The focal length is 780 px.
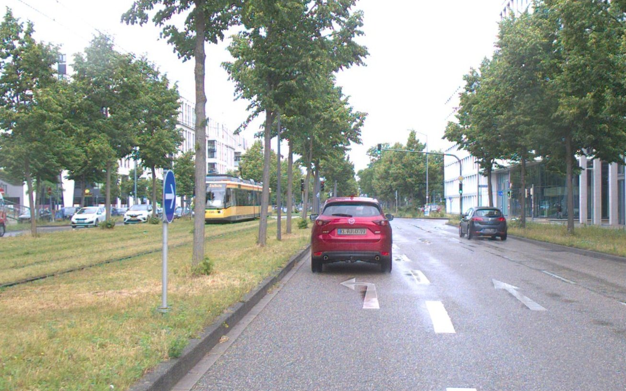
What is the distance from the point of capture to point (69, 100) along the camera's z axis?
140 feet

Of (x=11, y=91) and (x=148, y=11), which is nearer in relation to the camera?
(x=148, y=11)

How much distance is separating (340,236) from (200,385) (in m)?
9.97

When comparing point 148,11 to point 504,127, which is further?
point 504,127

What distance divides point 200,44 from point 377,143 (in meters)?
50.2

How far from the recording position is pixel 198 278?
46.8 feet

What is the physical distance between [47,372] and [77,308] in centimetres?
439

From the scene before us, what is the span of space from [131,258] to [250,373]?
14.6 m

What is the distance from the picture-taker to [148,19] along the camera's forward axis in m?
12.9

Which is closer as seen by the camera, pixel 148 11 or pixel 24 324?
pixel 24 324

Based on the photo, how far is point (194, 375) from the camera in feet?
23.4

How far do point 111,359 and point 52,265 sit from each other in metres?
12.6

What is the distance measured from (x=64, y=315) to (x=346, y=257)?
24.1 ft

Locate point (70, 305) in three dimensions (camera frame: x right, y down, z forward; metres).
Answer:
(-3.36, 1.46, 11.08)

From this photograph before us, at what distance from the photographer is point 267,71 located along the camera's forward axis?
23754 millimetres

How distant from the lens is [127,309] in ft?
33.5

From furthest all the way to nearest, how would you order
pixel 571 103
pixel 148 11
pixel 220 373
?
pixel 571 103 > pixel 148 11 > pixel 220 373

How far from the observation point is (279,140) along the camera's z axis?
96.8ft

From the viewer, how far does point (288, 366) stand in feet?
24.7

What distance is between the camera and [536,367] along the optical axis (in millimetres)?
7344

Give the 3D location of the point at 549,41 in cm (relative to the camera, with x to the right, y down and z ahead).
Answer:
(1020, -635, 3280)

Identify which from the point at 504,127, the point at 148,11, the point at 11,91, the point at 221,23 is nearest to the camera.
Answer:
the point at 148,11

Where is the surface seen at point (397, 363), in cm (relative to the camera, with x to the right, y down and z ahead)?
(83, 159, 760)
